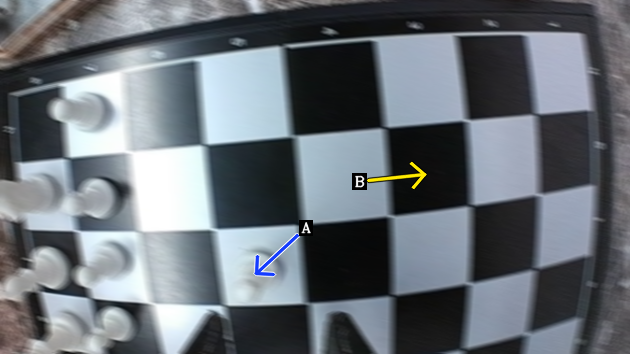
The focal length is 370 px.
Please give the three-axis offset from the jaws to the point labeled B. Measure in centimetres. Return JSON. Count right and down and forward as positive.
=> {"right_cm": 5.3, "down_cm": -2.3, "forward_cm": 4.6}
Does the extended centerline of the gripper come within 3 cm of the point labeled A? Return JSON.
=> {"result": true}
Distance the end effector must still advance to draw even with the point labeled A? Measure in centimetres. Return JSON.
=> {"result_cm": 3.4}
